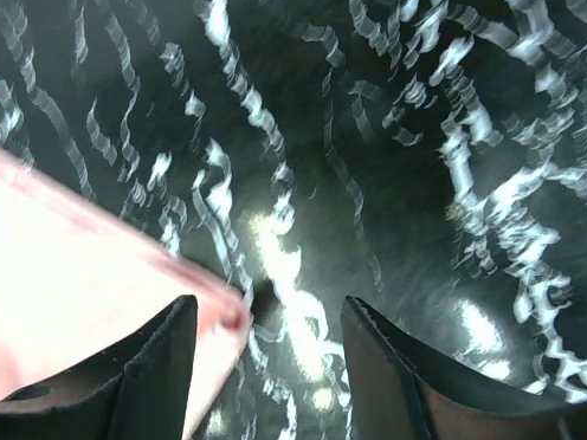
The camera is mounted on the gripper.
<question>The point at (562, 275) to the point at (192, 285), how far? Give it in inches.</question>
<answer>Roughly 8.9 in.</answer>
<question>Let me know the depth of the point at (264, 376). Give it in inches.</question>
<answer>12.6 in from the camera.</answer>
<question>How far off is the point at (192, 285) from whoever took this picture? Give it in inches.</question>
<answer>Roughly 12.5 in.</answer>
